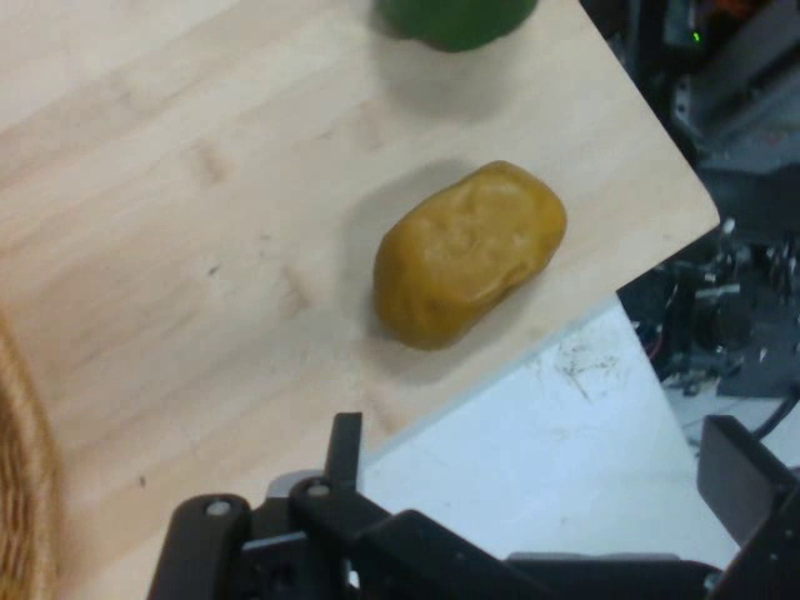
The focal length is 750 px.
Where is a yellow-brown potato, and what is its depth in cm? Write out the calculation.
Pixel: (470, 254)
Opposite edges: (379, 319), (546, 184)
Apparent size = √((546 - 379)² + (319 - 184)²) = 215 px
Actual size ≈ 9.1 cm
Distance = focal length · actual size / apparent size = 750 · 9.1 / 215 = 31.7 cm
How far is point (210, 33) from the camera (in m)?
0.360
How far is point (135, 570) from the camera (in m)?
0.325
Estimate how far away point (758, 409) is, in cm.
81.2
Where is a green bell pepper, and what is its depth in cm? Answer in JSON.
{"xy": [456, 19], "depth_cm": 33.4}
